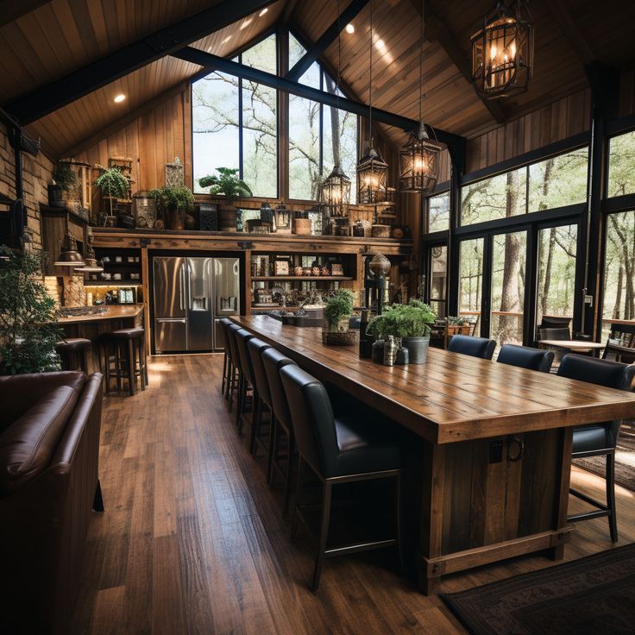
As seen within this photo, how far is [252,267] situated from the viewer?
8672mm

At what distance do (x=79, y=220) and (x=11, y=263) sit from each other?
3.72 m

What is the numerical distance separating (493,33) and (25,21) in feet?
12.1

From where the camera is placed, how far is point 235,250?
841cm

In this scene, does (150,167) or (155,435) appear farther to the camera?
(150,167)

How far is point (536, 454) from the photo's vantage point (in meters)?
2.03

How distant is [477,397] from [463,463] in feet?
0.95

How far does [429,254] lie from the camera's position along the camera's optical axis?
9391mm

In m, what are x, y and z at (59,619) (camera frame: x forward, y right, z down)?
(1.42, -0.81, 0.95)

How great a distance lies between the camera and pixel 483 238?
757 centimetres

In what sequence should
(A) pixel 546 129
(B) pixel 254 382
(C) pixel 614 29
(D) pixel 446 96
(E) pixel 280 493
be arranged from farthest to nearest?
(D) pixel 446 96 → (A) pixel 546 129 → (C) pixel 614 29 → (B) pixel 254 382 → (E) pixel 280 493

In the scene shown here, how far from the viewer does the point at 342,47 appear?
8.69 metres

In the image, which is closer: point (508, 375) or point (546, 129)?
point (508, 375)

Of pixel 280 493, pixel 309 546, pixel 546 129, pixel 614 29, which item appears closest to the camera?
pixel 309 546

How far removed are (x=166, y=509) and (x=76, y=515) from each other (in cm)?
100

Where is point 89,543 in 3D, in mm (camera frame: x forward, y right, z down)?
(2234, -1131, 1119)

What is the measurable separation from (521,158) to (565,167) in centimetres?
78

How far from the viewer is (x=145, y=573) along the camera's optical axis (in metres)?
2.01

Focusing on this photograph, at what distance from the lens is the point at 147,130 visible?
826cm

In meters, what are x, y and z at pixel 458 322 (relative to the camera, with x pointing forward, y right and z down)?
(7.60, 2.38, 0.08)

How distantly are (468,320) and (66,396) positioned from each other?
698 centimetres

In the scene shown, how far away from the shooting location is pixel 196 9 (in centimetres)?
519

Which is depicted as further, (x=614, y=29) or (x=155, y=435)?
(x=614, y=29)
